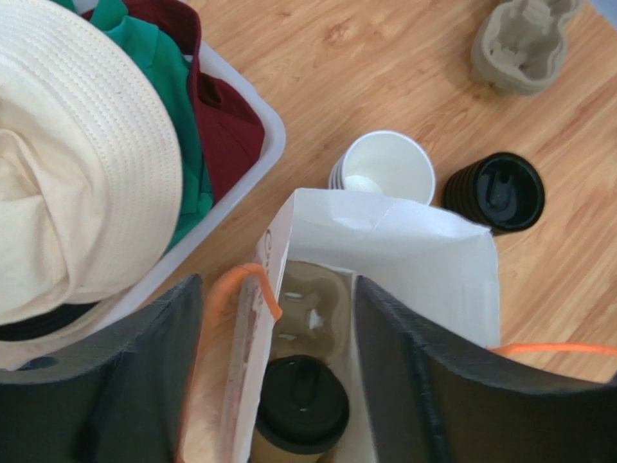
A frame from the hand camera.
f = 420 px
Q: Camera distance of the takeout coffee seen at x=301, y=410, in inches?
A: approximately 13.4 inches
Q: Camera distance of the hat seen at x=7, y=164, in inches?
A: approximately 10.4 inches
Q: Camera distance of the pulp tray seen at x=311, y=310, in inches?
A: approximately 18.2 inches
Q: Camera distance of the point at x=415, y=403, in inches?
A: approximately 3.2 inches
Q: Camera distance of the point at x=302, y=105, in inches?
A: approximately 20.6 inches
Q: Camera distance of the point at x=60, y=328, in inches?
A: approximately 15.3 inches
